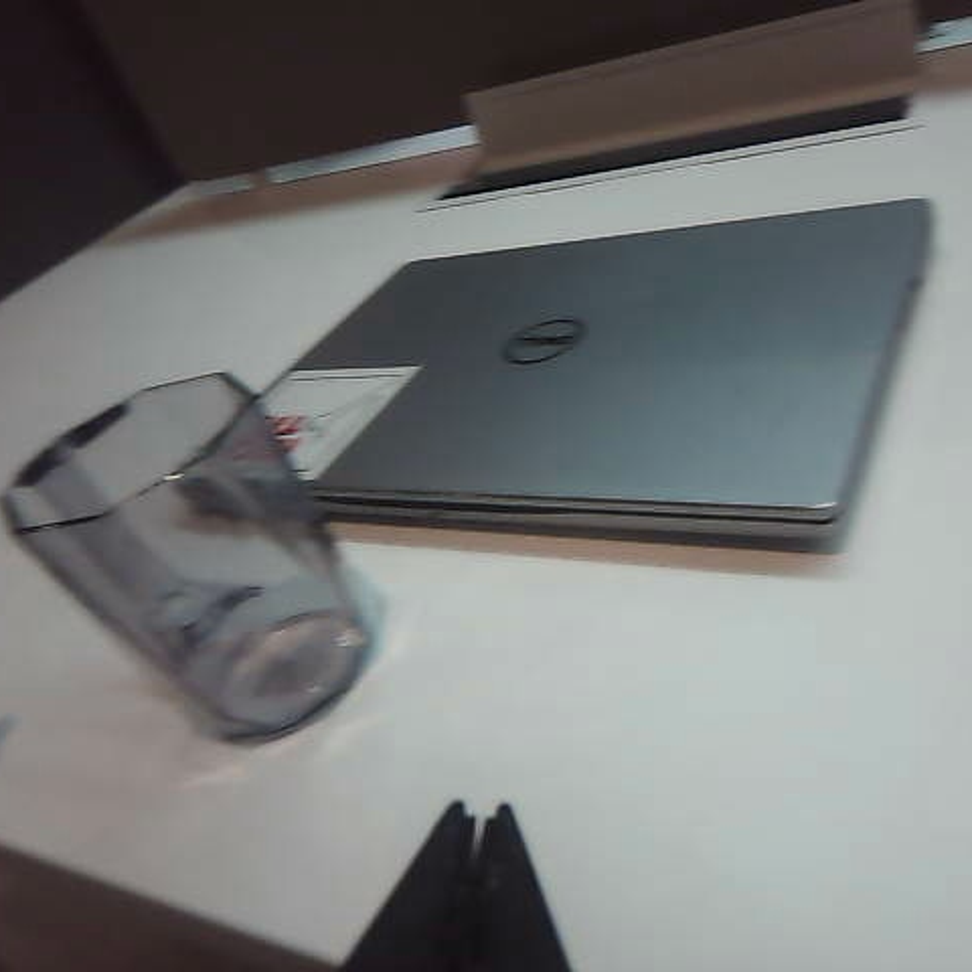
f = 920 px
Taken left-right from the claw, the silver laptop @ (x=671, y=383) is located 4.5 centimeters to the right.
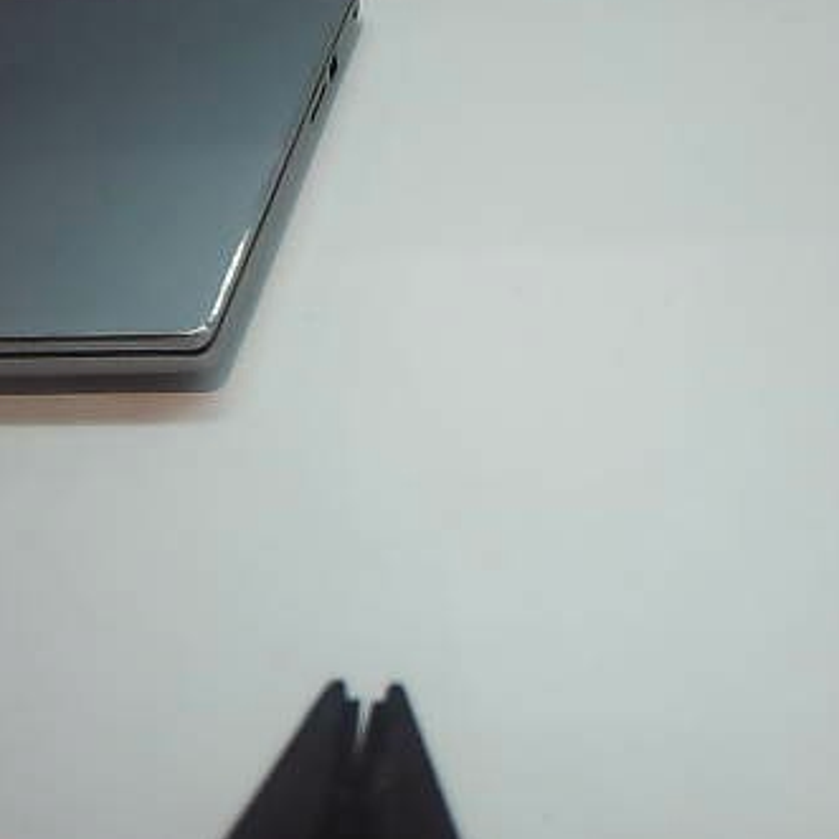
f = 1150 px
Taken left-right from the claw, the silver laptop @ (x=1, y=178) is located 14.4 centimeters to the left.
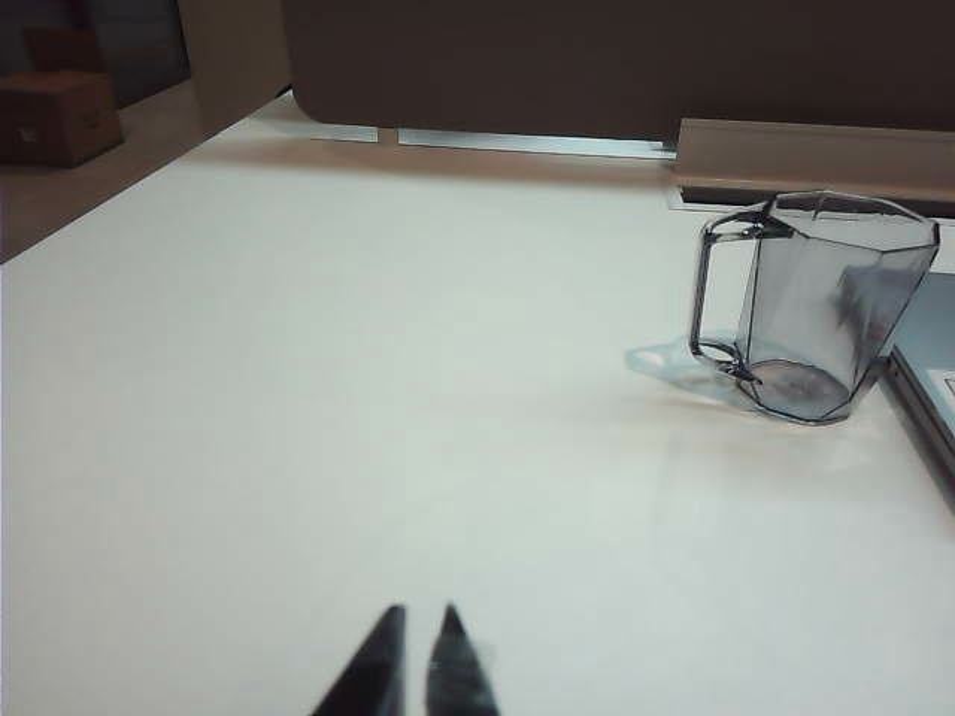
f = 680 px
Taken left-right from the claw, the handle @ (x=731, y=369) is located 14.2 centimeters to the right.
